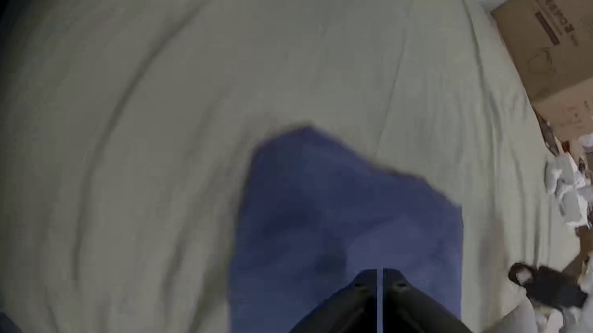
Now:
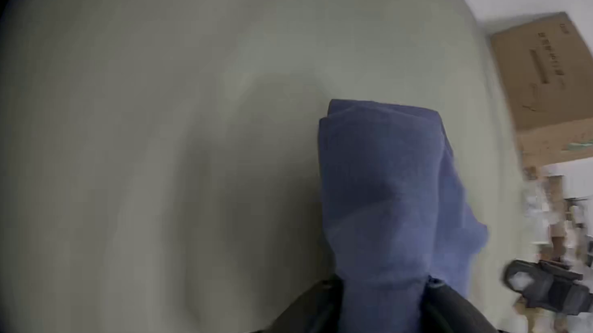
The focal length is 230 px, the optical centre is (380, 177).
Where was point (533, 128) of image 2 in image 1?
[552, 94]
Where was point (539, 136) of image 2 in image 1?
[563, 102]
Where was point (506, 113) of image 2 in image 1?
[522, 83]
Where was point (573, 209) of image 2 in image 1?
out of view
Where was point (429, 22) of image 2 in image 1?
out of view
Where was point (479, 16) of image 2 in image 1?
out of view
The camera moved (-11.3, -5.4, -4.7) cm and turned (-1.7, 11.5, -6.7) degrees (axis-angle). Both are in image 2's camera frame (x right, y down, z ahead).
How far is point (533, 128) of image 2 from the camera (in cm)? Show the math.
Match in image 1: (552, 94)
Lens distortion: too large to triangulate
Estimated depth ≈ 80.2 cm
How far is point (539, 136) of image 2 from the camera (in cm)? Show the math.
Match in image 1: (563, 102)
Lens distortion: too large to triangulate
Estimated depth ≈ 84.6 cm
